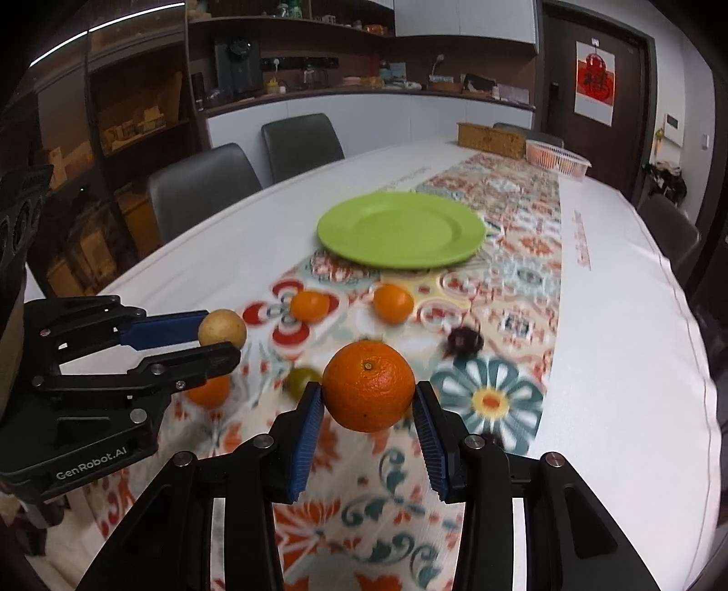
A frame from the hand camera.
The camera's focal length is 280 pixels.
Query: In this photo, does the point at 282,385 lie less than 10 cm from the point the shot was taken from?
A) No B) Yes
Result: A) No
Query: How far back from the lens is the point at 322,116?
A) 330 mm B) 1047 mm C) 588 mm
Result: B) 1047 mm
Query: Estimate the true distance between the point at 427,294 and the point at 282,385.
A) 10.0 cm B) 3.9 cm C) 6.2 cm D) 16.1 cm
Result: D) 16.1 cm
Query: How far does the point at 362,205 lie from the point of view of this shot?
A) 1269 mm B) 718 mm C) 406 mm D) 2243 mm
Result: C) 406 mm
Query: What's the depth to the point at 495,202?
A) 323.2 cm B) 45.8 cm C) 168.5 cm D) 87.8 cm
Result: B) 45.8 cm
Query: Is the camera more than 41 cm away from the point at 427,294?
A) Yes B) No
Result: B) No
